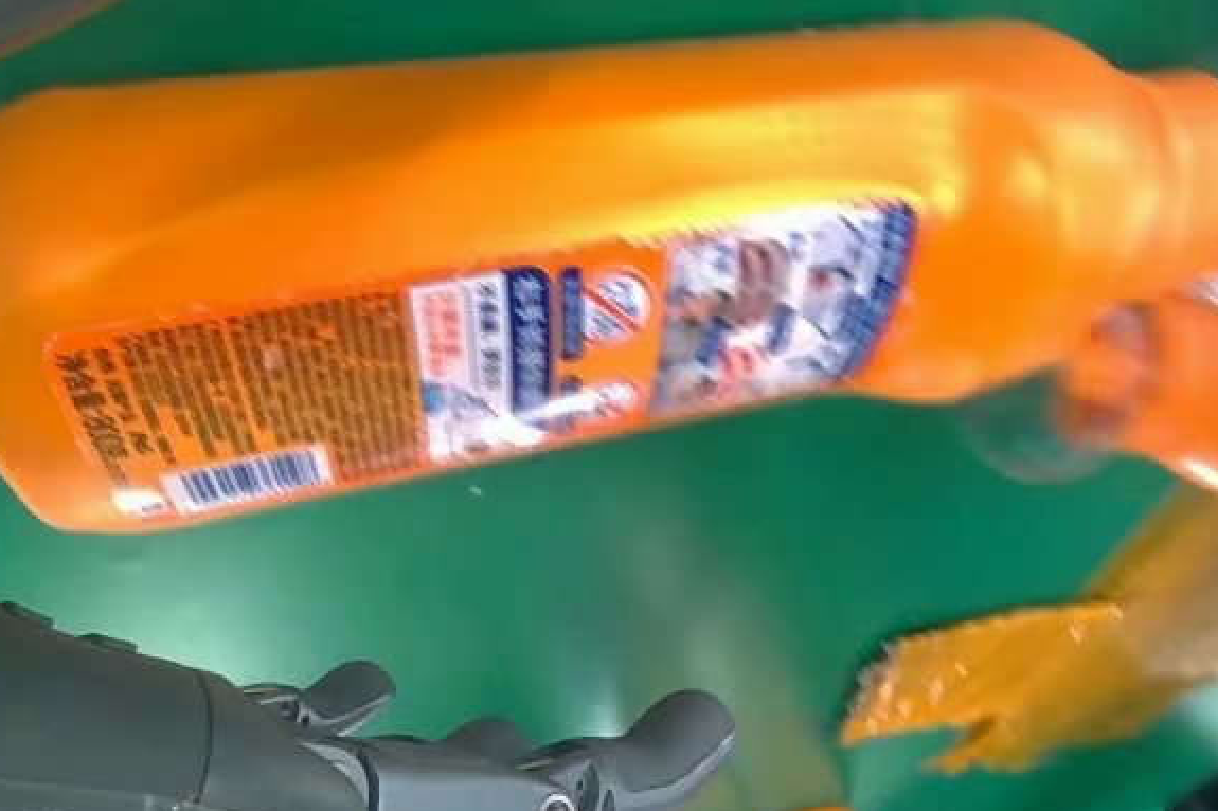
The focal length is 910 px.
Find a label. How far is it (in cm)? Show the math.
Location: (238, 407)
Edges: (77, 435), (901, 287)
Size in the image = sqrt((901 - 77)**2 + (435 - 287)**2) = 837 px
True size ~ 16.4 cm
Distance from the camera = focal length * true size / size in the image = 910 * 16.4 / 837 = 17.8 cm
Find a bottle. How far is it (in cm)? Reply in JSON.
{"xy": [301, 284], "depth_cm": 15.8}
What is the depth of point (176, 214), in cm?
15.4
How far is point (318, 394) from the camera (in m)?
0.173
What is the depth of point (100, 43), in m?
0.182
